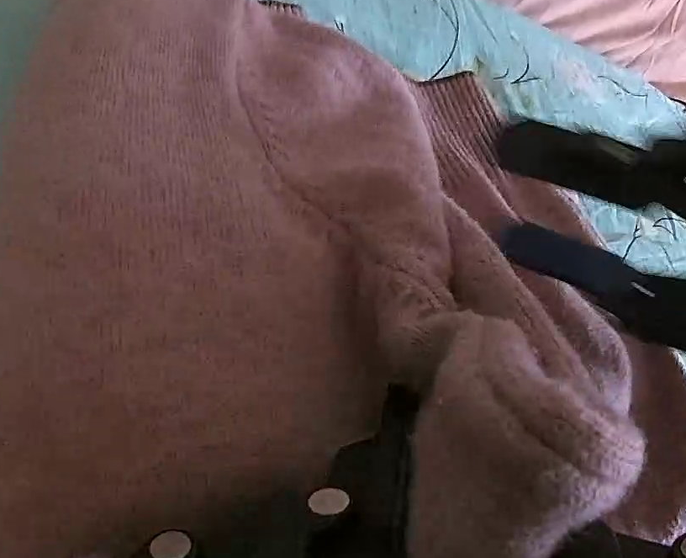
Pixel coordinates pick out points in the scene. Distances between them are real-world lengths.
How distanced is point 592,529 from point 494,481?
1.8 centimetres

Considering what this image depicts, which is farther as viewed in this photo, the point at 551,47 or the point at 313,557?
the point at 551,47

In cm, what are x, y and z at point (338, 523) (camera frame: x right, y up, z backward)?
(-0.2, -3.9, -7.6)

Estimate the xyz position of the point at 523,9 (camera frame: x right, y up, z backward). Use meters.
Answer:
(0.179, 0.284, -0.465)

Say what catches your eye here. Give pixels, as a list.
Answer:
- mauve knitted sweater [178, 244]

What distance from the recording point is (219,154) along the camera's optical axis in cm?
13.9

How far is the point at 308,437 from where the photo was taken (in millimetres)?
111

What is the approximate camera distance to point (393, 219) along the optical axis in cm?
13.0

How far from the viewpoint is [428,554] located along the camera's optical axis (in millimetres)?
74

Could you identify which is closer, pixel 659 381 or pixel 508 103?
pixel 659 381

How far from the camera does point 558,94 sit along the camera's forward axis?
0.397 metres

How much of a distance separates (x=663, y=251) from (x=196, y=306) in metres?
0.336

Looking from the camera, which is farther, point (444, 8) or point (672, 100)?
point (672, 100)

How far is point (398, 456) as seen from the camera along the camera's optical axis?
0.294 feet

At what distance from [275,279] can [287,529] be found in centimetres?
6.5

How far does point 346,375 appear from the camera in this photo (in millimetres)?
119

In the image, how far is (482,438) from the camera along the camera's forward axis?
7.9 cm

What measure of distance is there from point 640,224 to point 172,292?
333 millimetres
